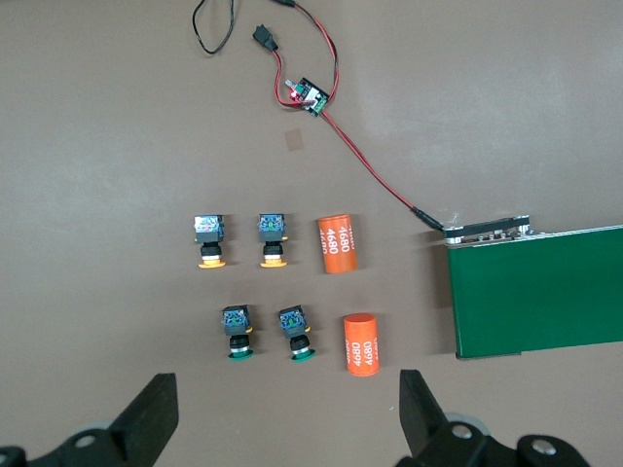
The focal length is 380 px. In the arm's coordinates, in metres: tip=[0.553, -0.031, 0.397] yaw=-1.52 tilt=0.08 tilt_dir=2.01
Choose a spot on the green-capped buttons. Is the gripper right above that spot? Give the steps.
Green-capped buttons: at (236, 332)
Where the gripper would land: (327, 250)
Error right in the image: about -0.138 m
Error up in the image: about -0.122 m
Image right, in the arm's axes = (cos(yaw), sin(yaw)) = (cos(-1.52), sin(-1.52)) = (0.051, -0.999)
Image up, in the arm's axes = (-sin(yaw), cos(yaw)) = (0.999, 0.051)
Move = error right * image right + error up * image up = -0.138 * (0.051, -0.999) + (-0.122) * (0.999, 0.051) = (-0.129, 0.132) m
Goal = tip + move = (0.553, -0.031) + (-0.129, 0.132) = (0.424, 0.101) m
Distance to move = sqrt((-0.129)^2 + 0.132^2) = 0.185 m
Lined up (within 0.02 m)? 0.185 >= 0.02, so no
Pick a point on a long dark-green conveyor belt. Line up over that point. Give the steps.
Long dark-green conveyor belt: at (540, 291)
Where the gripper would land: (327, 250)
Error right in the image: about 0.275 m
Error up in the image: about -0.051 m
Image right, in the arm's axes = (cos(yaw), sin(yaw)) = (cos(-1.52), sin(-1.52)) = (0.051, -0.999)
Image up, in the arm's axes = (-sin(yaw), cos(yaw)) = (0.999, 0.051)
Move = error right * image right + error up * image up = 0.275 * (0.051, -0.999) + (-0.051) * (0.999, 0.051) = (-0.037, -0.277) m
Goal = tip + move = (0.553, -0.031) + (-0.037, -0.277) = (0.516, -0.308) m
Distance to move = sqrt((-0.037)^2 + (-0.277)^2) = 0.279 m
Lined up before moving (within 0.02 m)? 0.279 >= 0.02, so no
